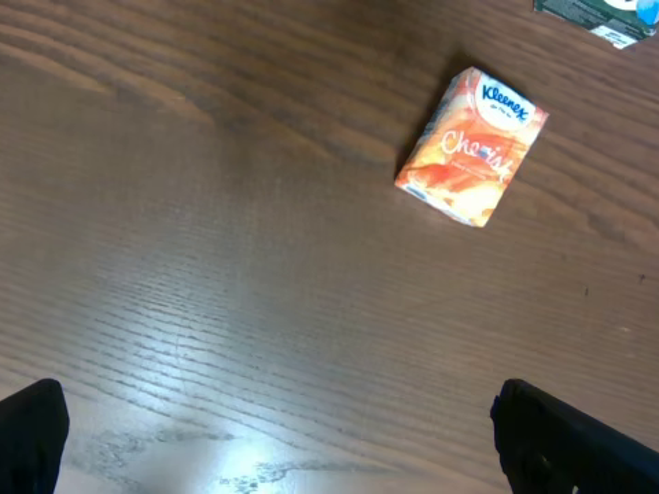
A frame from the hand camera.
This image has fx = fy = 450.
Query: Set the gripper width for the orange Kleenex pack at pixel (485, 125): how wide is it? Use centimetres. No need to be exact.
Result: Somewhere near 5 centimetres.
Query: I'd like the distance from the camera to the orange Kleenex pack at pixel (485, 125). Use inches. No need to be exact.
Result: Its depth is about 9 inches.
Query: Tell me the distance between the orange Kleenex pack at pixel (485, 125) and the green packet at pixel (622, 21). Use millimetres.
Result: I get 102 millimetres.
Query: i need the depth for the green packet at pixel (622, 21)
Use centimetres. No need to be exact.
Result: 25 centimetres or so.
